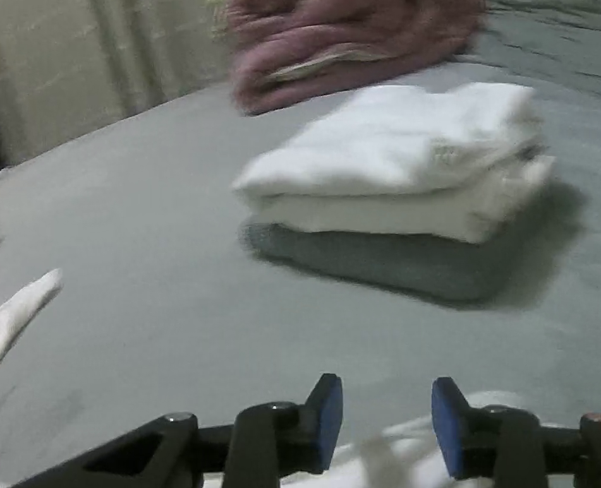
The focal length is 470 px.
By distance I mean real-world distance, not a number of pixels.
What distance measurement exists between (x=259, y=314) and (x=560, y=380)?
0.191 meters

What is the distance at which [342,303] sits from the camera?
0.953 ft

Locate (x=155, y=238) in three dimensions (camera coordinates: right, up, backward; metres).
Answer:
(-0.152, 0.007, -0.476)

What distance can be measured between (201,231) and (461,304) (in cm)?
27.8

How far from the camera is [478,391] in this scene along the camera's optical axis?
7.75 inches

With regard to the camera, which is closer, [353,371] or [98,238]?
[353,371]

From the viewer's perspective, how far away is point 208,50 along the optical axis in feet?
7.338

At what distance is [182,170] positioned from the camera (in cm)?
67.2

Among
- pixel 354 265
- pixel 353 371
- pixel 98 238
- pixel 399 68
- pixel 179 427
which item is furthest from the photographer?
pixel 399 68

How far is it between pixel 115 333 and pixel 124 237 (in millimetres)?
193

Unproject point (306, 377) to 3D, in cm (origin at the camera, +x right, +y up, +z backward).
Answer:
(0.2, -7.0, -24.2)

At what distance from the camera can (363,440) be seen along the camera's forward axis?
0.189 m

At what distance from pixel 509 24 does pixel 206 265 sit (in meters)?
0.663

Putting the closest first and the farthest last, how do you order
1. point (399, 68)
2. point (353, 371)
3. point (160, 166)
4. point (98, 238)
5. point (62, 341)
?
1. point (353, 371)
2. point (62, 341)
3. point (98, 238)
4. point (160, 166)
5. point (399, 68)

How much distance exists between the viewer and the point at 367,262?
0.285 m

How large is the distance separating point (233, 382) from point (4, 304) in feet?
1.091

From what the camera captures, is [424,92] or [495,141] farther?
[424,92]

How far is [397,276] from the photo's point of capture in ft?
0.895

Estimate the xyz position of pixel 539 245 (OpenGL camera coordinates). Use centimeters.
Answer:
(15.1, 0.1, -27.3)

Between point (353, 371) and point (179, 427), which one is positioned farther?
point (353, 371)

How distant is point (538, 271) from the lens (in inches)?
9.91

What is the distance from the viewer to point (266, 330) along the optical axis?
289mm

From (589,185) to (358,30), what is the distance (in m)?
0.630
